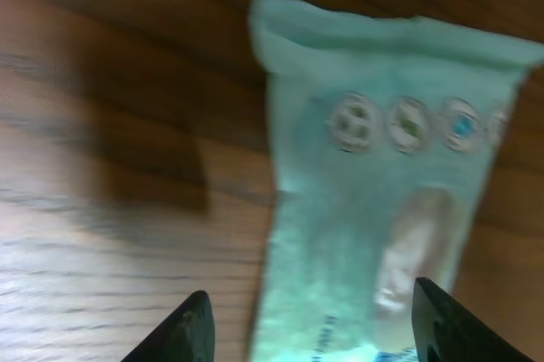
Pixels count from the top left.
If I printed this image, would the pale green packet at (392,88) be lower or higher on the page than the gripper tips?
higher

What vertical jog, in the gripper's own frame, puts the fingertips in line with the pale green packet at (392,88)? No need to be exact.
4 cm up

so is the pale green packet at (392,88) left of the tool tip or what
no

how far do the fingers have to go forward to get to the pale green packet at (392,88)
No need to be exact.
about 5 cm

